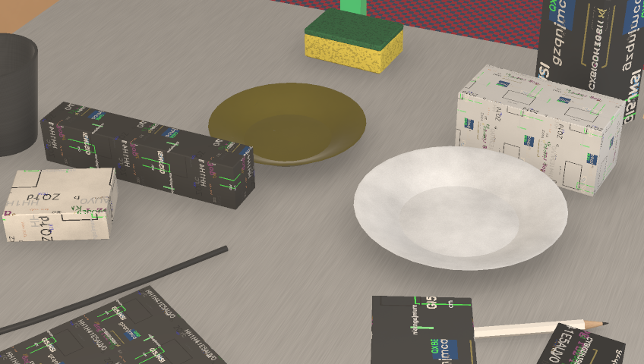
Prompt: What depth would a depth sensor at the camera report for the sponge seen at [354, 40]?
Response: 121.2 centimetres

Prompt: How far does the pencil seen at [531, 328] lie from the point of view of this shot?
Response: 88.0 centimetres

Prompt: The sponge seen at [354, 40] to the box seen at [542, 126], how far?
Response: 26.7 centimetres

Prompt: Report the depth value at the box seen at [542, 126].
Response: 102.2 centimetres

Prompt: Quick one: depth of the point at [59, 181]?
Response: 101.3 centimetres

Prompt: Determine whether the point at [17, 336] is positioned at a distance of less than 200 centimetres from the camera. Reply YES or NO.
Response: YES

